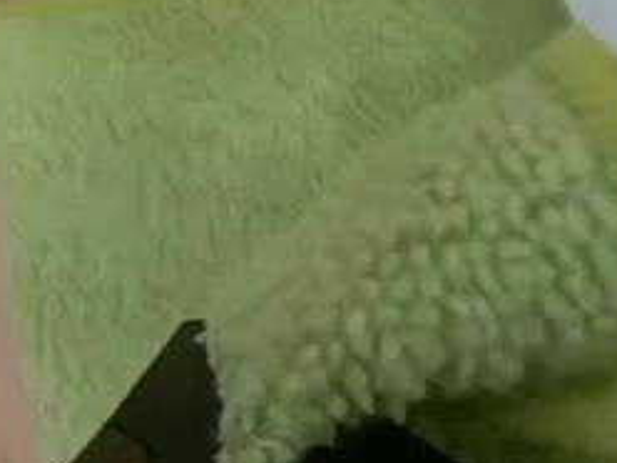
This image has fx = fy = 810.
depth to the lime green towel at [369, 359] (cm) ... 9.2
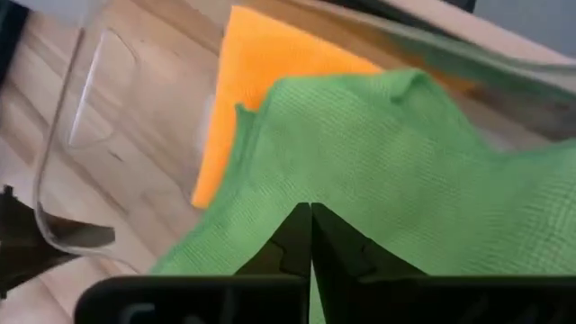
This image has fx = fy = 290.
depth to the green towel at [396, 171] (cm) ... 14.4
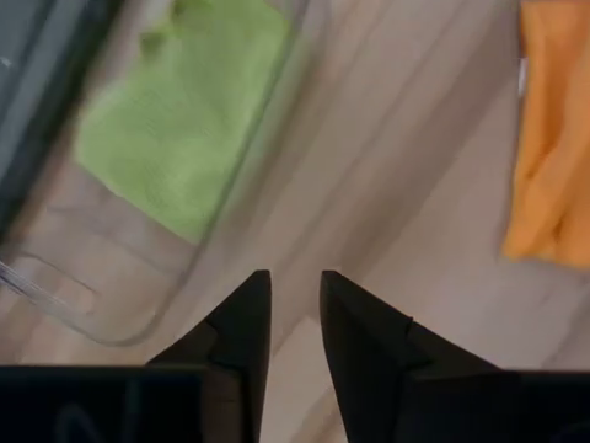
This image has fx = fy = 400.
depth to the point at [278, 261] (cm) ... 28.7
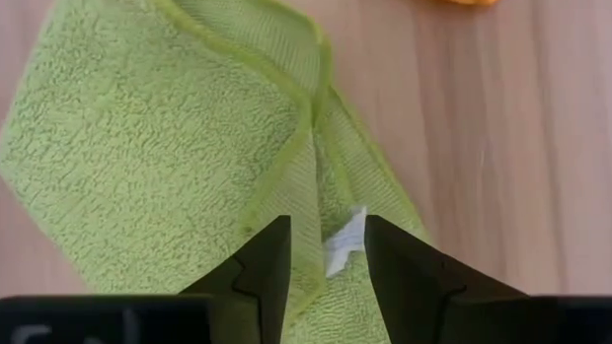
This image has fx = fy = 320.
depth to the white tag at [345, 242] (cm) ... 14.0
